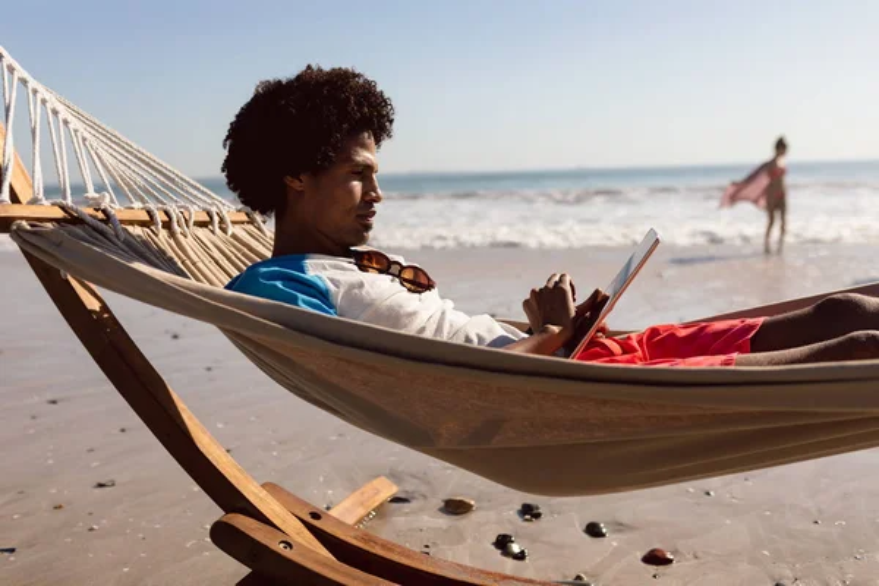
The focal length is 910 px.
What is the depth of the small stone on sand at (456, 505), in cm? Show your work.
Endpoints: (441, 505), (475, 507)
Actual span ≈ 9.1 cm
Apparent span = √((475 - 441)² + (507 - 505)²) = 34 px
Depth = focal length × actual span / apparent span = 910 × 9.1 / 34 = 243.6 cm
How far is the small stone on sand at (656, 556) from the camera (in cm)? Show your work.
Endpoints: (642, 554), (674, 560)
Actual span ≈ 7.5 cm
Apparent span = √((674 - 642)² + (560 - 554)²) = 33 px
Depth = focal length × actual span / apparent span = 910 × 7.5 / 33 = 206.8 cm
